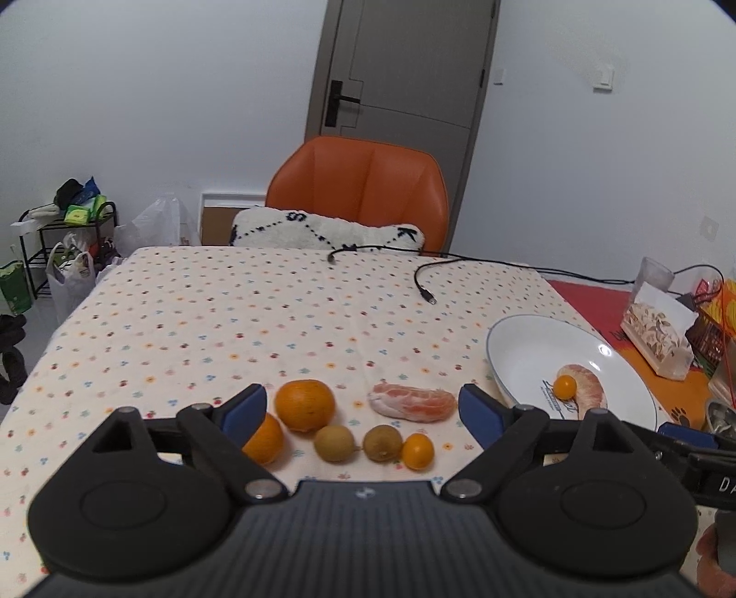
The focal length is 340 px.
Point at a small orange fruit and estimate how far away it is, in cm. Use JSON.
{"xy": [305, 403], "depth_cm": 22.0}
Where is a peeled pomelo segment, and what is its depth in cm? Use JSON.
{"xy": [425, 405], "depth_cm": 25.6}
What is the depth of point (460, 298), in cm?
46.9
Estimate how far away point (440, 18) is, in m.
1.248
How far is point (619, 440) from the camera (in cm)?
7.0
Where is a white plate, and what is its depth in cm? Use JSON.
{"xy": [527, 349], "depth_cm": 35.2}
